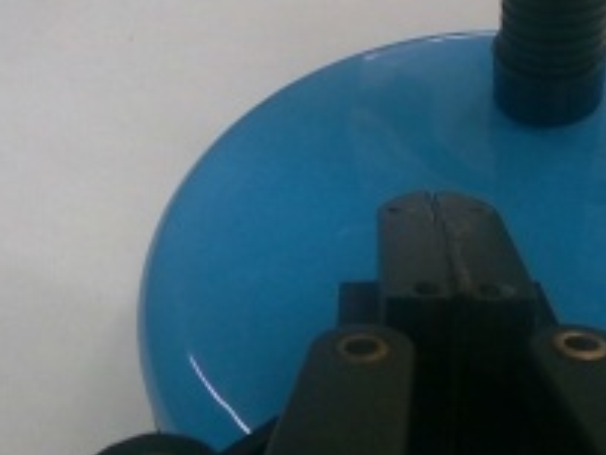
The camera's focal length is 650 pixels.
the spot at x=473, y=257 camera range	0.09 m.
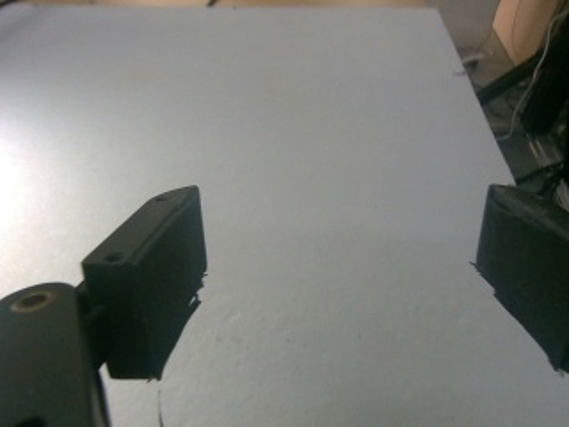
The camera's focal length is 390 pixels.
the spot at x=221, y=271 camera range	0.18 m.
